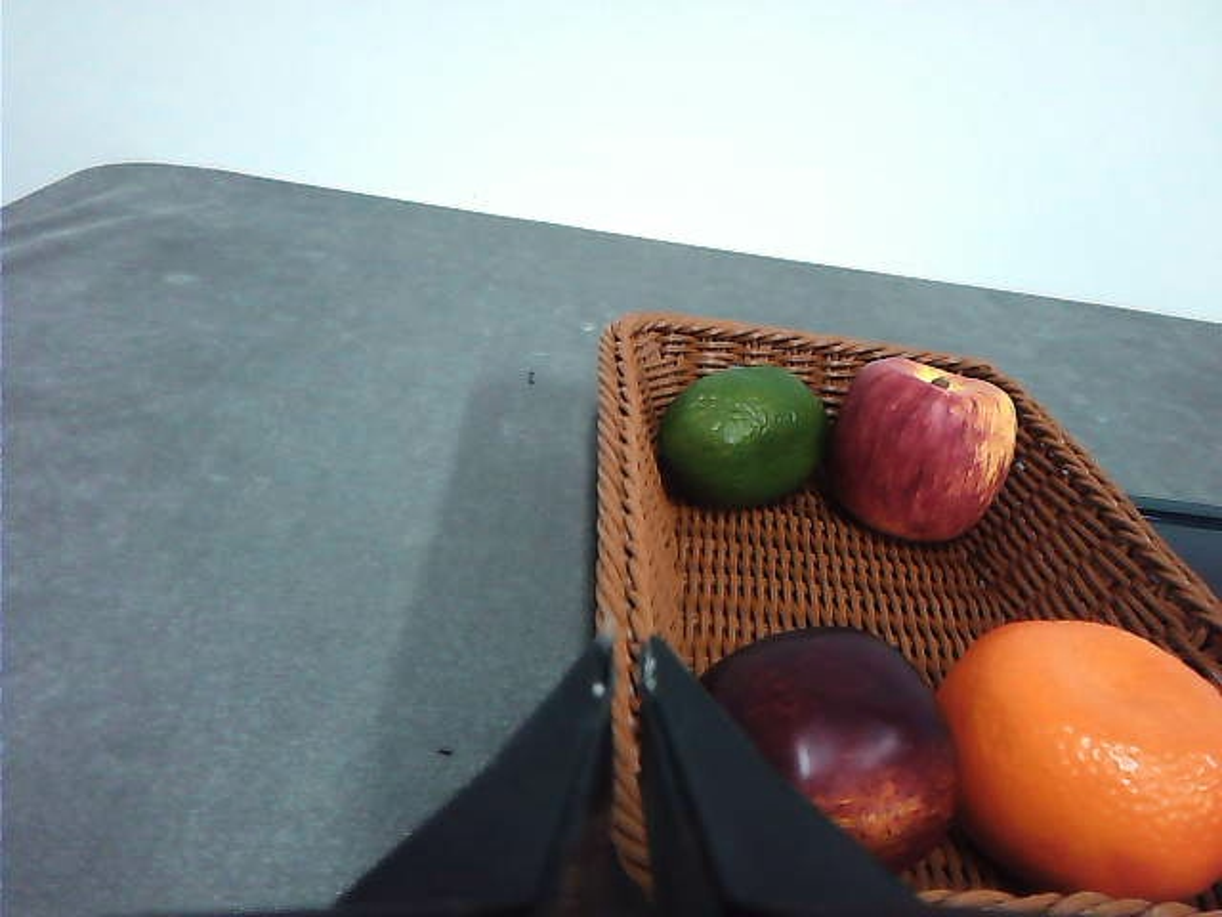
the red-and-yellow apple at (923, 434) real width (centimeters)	6.9
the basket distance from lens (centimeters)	32.9
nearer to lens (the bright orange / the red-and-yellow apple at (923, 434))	bright orange
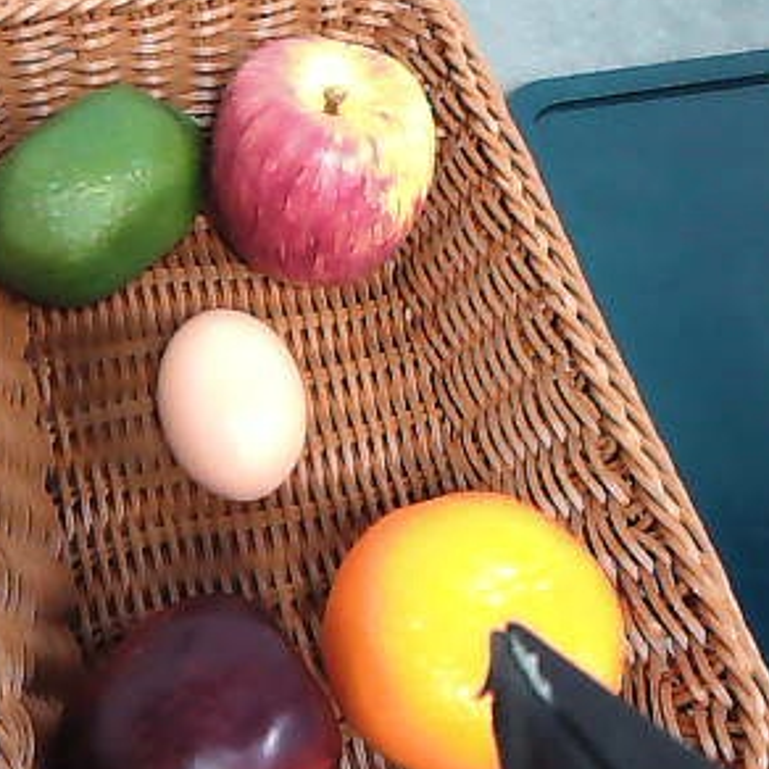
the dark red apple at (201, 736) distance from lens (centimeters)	27.6
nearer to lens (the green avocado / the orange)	orange
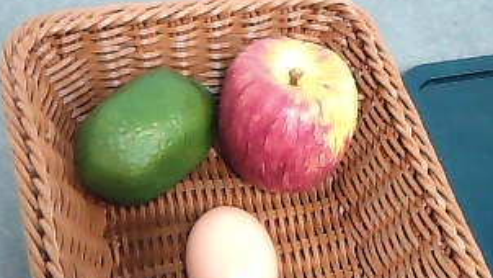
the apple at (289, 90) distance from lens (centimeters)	35.2
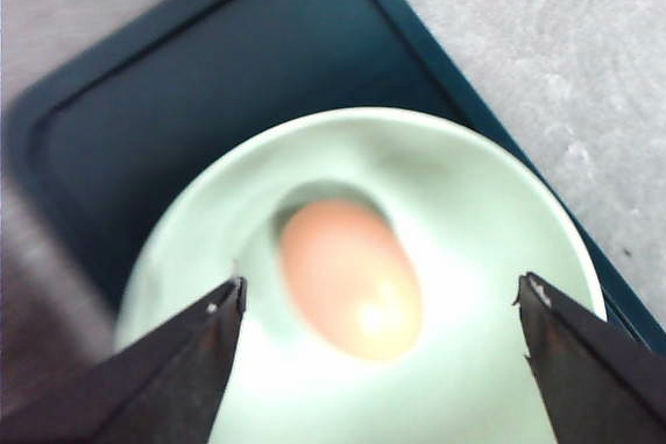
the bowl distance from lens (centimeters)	19.0
